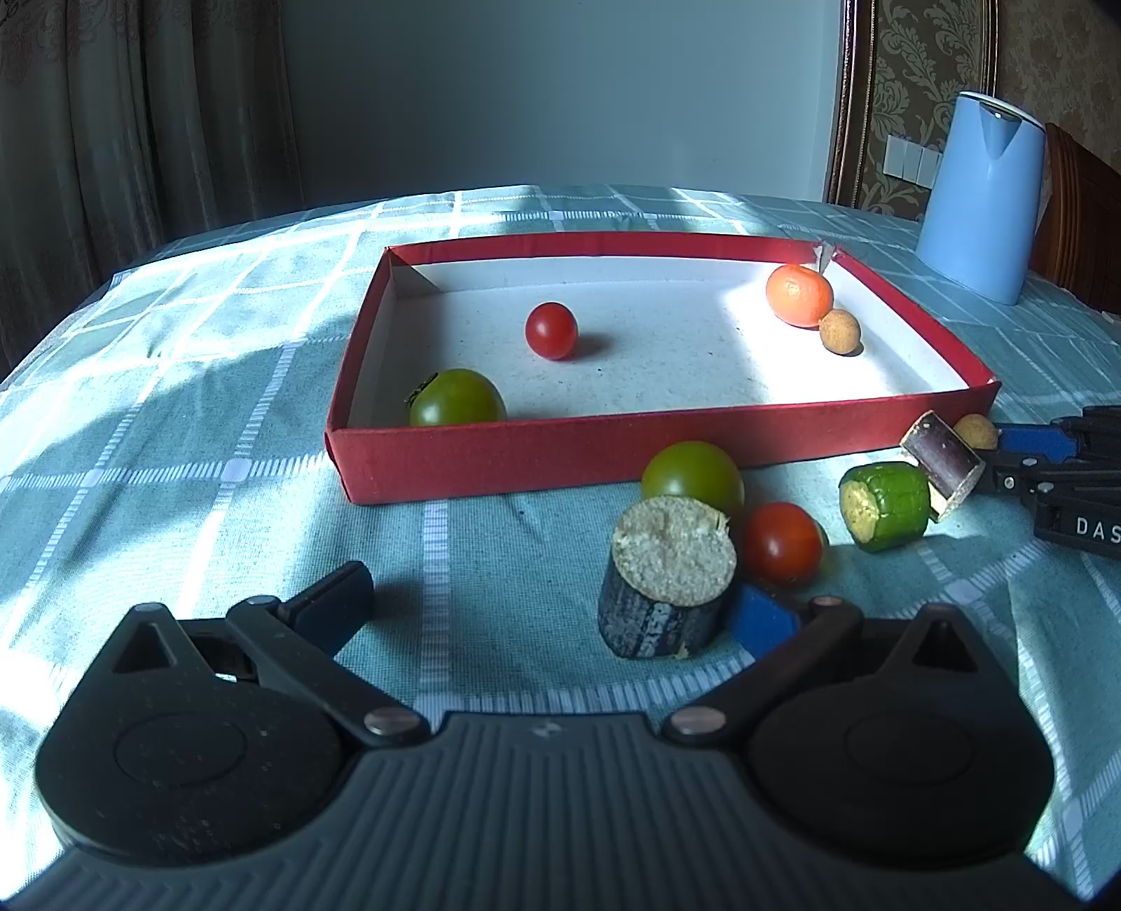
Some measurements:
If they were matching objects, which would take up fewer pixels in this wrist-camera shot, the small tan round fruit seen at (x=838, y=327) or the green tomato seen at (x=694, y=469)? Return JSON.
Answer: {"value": "the small tan round fruit"}
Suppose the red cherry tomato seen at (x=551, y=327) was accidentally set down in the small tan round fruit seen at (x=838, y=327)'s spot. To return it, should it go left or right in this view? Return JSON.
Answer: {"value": "left"}
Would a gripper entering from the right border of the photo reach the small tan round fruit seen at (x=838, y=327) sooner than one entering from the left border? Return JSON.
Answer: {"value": "yes"}
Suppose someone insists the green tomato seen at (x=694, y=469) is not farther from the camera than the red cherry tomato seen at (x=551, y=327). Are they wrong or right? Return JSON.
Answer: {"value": "right"}
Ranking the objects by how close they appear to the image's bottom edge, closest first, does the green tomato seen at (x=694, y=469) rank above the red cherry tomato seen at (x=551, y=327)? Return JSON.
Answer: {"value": "yes"}
